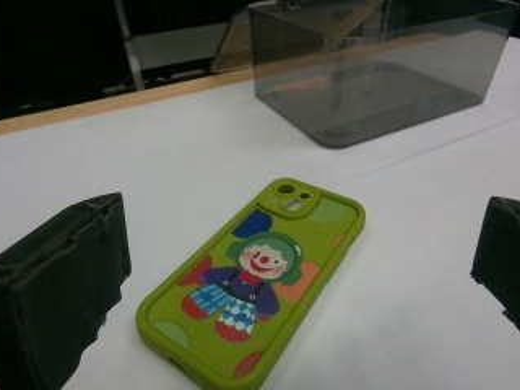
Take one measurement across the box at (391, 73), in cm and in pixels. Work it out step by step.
True span: about 25.3 cm
Endpoints: (255, 73), (493, 73)
Span in pixels = 493 - 255 = 238 px
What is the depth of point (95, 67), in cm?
145.9
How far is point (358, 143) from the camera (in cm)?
33.3
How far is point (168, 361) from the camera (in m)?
0.17
